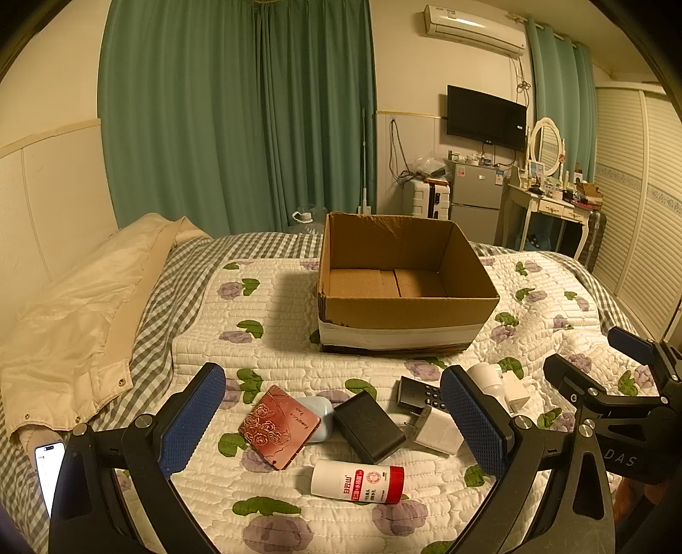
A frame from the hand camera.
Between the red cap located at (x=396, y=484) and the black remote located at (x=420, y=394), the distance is 110 mm.
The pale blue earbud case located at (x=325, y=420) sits 236 mm from the camera.
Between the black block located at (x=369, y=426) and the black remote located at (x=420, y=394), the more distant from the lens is the black remote.
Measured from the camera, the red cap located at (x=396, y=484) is 166 mm away.
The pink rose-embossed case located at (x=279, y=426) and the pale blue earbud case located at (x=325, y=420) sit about 45 mm from each other.
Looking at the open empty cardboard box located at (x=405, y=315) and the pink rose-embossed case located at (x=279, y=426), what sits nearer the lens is the pink rose-embossed case.
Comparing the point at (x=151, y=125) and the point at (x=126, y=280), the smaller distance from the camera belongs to the point at (x=126, y=280).
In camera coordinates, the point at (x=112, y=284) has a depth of 416 mm.
